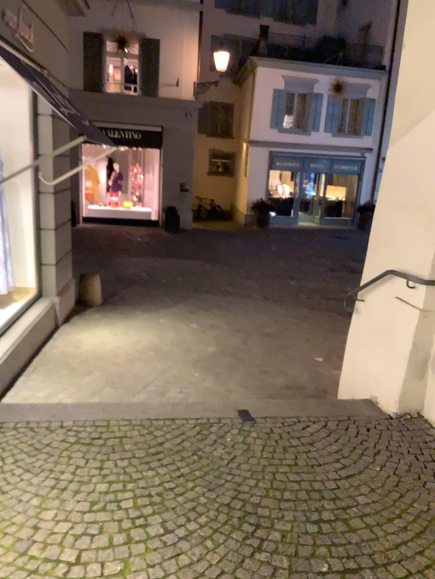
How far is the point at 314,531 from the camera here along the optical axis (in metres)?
1.93

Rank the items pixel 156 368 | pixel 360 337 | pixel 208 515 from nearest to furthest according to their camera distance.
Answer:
pixel 208 515 → pixel 360 337 → pixel 156 368

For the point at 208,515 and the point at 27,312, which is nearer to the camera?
the point at 208,515

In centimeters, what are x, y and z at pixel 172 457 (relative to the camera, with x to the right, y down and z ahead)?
(-22, 88, 244)

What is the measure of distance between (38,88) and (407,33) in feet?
8.21

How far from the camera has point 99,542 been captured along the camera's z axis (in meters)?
1.81

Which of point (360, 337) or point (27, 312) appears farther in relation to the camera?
point (27, 312)

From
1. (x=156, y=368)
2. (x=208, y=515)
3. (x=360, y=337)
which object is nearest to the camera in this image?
(x=208, y=515)

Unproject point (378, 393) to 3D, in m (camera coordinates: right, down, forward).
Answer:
(1.08, 0.74, 3.22)

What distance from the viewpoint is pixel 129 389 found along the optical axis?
4129 millimetres

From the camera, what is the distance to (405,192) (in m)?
3.22

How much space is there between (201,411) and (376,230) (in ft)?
5.67

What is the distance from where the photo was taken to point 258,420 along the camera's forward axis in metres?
2.90

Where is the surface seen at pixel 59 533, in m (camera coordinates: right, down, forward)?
(-0.60, 0.95, 1.84)

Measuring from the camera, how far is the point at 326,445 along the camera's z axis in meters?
2.62

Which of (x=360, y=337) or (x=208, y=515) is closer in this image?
(x=208, y=515)

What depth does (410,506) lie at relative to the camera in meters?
2.12

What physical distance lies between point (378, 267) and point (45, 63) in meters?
3.63

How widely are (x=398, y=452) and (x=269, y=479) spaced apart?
782 millimetres

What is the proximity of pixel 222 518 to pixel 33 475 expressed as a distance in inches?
35.0

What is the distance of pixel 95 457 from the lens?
239cm

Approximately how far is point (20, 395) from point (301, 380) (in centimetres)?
244

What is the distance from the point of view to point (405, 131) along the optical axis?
10.7ft
